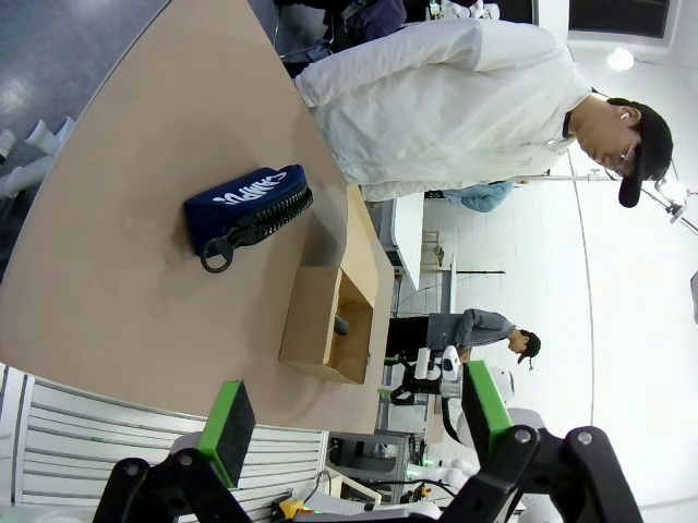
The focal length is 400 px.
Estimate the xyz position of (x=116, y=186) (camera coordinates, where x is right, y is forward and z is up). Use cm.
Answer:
(-24.0, 35.1, 8.3)

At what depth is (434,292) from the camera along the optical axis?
13.902ft

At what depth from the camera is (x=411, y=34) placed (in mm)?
674

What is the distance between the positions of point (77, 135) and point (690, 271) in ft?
18.06

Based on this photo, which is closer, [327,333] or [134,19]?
[327,333]

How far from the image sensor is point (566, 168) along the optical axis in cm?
436.7

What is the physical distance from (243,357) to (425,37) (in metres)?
0.66

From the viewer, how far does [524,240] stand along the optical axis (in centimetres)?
455.8

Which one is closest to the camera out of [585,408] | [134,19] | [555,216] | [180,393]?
[180,393]

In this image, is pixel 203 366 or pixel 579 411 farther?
pixel 579 411

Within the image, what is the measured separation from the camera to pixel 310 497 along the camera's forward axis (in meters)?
1.00

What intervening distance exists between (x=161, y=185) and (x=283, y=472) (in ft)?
2.67

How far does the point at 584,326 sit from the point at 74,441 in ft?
15.28

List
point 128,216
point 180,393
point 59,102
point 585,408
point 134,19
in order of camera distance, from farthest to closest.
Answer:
point 585,408 → point 134,19 → point 59,102 → point 180,393 → point 128,216

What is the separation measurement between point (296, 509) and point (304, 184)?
2.643ft

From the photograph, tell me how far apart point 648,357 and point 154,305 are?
15.757 feet

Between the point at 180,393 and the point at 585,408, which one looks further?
the point at 585,408

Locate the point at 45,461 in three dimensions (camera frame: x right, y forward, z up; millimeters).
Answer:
(-390, 351, -248)

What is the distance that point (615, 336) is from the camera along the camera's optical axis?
12.211ft

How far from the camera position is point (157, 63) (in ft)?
1.25

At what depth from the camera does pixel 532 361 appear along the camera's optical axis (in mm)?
3996

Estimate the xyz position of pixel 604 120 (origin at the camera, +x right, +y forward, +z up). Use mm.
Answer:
(571, 717, 331)

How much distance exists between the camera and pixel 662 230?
3.90 metres
